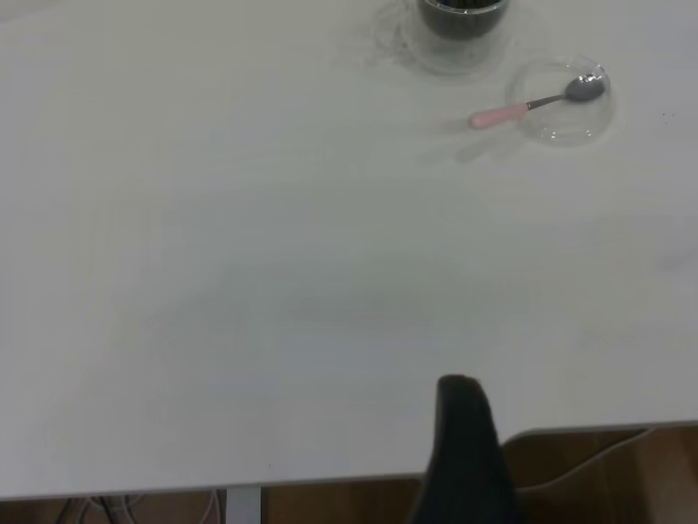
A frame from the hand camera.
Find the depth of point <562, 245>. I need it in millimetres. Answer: 520 mm
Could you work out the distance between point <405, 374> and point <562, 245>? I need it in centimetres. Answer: 16.1 cm
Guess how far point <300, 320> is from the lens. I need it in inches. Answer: 19.6 in
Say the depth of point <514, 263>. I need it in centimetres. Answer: 51.4 cm
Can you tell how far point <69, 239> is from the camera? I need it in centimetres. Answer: 53.1 cm
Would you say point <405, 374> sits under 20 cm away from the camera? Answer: No
